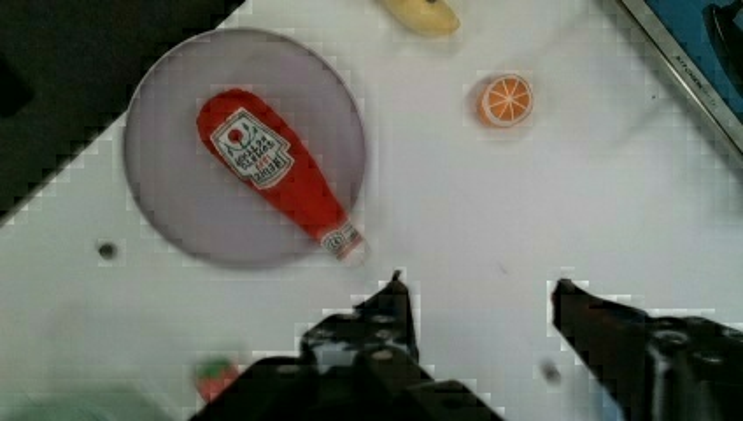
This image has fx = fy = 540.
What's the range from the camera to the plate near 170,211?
21.7 inches from the camera.
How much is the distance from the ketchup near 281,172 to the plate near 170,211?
5.2 inches
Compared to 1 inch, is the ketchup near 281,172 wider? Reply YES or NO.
YES
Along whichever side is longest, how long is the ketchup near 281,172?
8.0 inches, roughly.
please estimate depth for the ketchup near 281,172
It's about 19.9 inches away.
